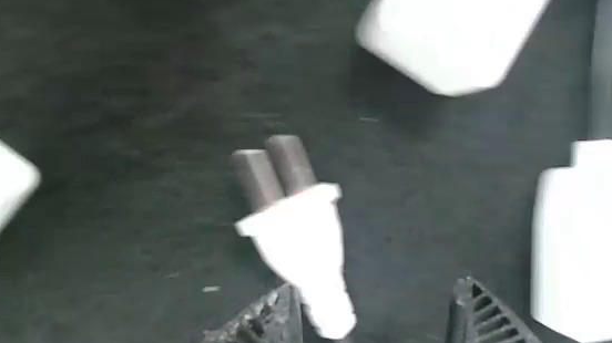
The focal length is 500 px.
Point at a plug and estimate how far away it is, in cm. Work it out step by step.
Pixel: (294, 226)
Edge pixels: (255, 243), (341, 233)
Size in pixels = sqrt((341 - 255)^2 + (243 - 233)^2) = 87 px
Real size ≈ 2.1 cm
Depth = focal length * real size / size in pixels = 500 * 2.1 / 87 = 12.1 cm
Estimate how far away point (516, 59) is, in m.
0.137
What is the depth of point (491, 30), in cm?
11.3
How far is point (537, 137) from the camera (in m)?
0.145
